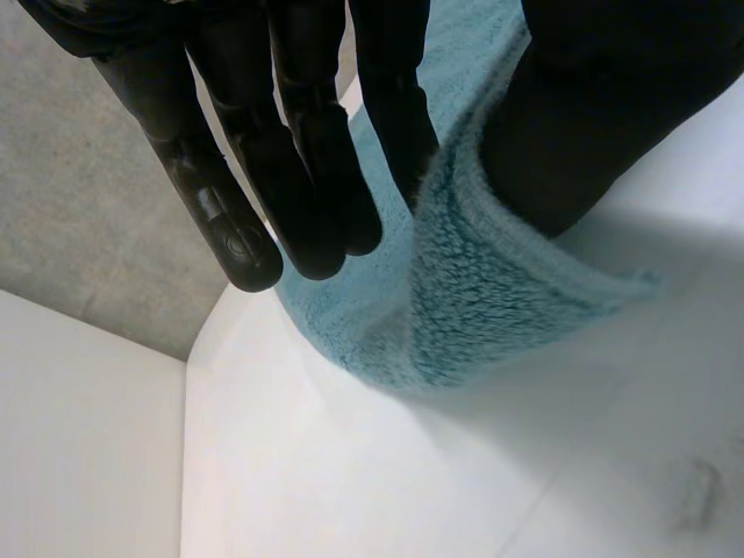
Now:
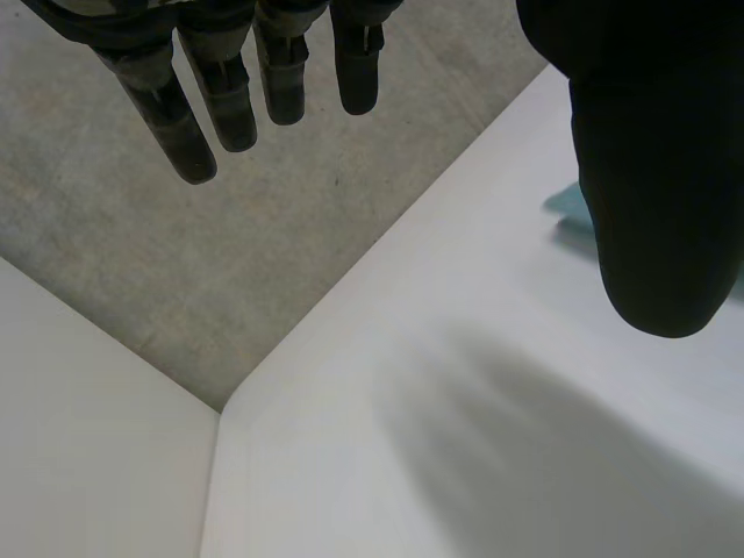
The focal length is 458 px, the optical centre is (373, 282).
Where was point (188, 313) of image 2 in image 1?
[124, 265]
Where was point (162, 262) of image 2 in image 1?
[77, 215]
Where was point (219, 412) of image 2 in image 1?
[184, 361]
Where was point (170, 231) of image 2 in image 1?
[76, 179]
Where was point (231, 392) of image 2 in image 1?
[194, 338]
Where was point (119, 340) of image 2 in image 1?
[56, 309]
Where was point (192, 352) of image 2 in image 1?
[140, 306]
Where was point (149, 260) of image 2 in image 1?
[62, 216]
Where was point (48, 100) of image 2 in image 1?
out of view
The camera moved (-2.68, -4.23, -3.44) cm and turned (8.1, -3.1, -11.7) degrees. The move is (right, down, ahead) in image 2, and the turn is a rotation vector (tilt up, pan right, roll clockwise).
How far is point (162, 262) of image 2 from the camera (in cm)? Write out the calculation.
In image 1: (77, 215)
Lens distortion: small
Without the rotation = (77, 215) rotated by (-8.1, 3.1, 11.7) degrees = (128, 228)
Parallax in x = 128 - 162 = -34 px
Pixels from centre = 128 - 373 = -245 px
Depth = (focal length × move right - pixels from centre × move ahead) / parallax = (458 × (-2.68) - (-245) × (-3.44)) / (-34) = (-1227.44 - 842.8) / (-34) = -2070.24 / (-34) = 60.9 cm
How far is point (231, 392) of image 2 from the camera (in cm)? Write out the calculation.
In image 1: (194, 338)
Lens distortion: small
Without the rotation = (194, 338) rotated by (-8.1, 3.1, 11.7) degrees = (204, 367)
Parallax in x = 204 - 231 = -27 px
Pixels from centre = 204 - 373 = -169 px
Depth = (focal length × move right - pixels from centre × move ahead) / parallax = (458 × (-2.68) - (-169) × (-3.44)) / (-27) = (-1227.44 - 581.36) / (-27) = -1808.8 / (-27) = 67.0 cm
